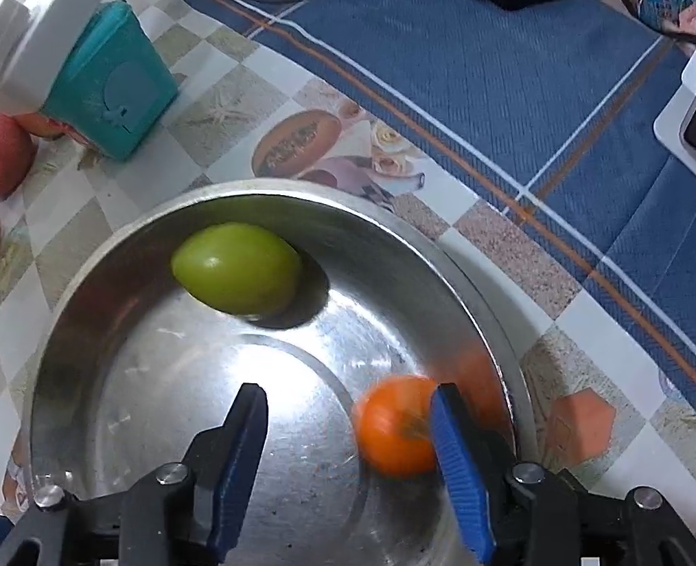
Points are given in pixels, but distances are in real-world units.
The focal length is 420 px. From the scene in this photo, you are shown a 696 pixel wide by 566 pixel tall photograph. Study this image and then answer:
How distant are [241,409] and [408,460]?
0.06 meters

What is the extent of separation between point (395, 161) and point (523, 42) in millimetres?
123

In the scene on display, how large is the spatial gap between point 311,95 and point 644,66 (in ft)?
0.70

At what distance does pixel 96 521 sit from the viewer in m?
0.06

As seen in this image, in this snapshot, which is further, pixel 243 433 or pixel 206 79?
pixel 206 79

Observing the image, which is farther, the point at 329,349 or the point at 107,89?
the point at 107,89

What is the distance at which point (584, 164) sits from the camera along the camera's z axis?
179 millimetres

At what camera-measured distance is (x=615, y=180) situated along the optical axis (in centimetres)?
17.3

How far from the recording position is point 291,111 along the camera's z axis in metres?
0.23

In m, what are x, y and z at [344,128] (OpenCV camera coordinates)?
(-0.002, -0.082, 0.213)

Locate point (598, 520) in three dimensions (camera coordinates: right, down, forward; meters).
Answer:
(0.049, 0.046, 0.062)

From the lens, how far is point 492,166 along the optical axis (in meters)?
0.19

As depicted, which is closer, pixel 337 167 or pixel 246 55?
pixel 337 167

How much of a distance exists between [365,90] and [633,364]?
195 mm

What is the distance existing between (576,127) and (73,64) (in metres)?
0.28

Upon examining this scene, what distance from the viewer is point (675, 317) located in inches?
5.78

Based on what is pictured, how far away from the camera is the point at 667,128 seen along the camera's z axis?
0.17m

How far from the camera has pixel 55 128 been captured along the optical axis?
0.890 feet

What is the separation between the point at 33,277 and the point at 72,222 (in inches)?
1.94

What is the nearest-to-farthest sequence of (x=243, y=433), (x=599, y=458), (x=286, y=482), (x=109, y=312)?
(x=243, y=433) < (x=599, y=458) < (x=286, y=482) < (x=109, y=312)

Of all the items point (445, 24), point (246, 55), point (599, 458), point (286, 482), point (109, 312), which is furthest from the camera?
point (246, 55)

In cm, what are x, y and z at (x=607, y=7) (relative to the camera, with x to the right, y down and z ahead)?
(18.9, -19.9, 21.3)

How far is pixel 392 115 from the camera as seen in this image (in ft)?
0.69
